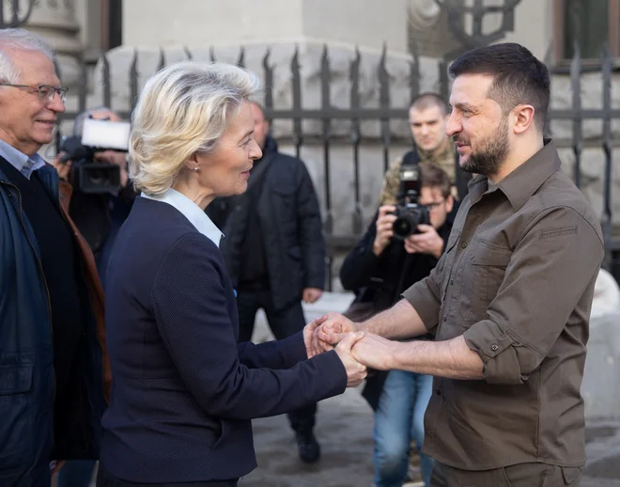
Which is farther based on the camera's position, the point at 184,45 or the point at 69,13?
the point at 69,13

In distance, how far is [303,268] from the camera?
5430 millimetres

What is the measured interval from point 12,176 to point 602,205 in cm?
659

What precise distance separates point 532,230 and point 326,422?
369cm

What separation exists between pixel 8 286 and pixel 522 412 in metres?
1.57

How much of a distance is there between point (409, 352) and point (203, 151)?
2.42 ft

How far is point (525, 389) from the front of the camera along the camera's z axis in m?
2.48

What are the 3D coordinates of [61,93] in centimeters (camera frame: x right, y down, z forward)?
(-91, -55, 359)

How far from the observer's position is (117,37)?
10.1m

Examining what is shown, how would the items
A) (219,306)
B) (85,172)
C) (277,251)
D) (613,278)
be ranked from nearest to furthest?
(219,306), (85,172), (277,251), (613,278)

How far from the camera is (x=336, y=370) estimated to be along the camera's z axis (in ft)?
8.20

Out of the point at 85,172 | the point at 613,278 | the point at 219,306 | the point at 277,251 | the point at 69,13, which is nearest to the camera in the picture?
the point at 219,306

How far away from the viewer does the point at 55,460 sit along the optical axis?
138 inches

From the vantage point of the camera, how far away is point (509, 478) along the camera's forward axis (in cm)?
251

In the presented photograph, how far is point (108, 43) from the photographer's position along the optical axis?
33.0 feet

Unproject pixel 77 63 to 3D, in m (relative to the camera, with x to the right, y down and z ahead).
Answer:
(-2.19, -1.69, 9.23)

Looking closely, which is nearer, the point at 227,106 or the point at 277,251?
the point at 227,106

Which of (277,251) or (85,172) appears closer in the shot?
(85,172)

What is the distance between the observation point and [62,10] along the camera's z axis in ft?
30.2

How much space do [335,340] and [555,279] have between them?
2.50 ft

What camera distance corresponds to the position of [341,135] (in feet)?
24.2

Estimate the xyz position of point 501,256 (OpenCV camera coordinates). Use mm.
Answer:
(488, 32, 2508)

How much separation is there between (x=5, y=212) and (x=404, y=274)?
172 centimetres
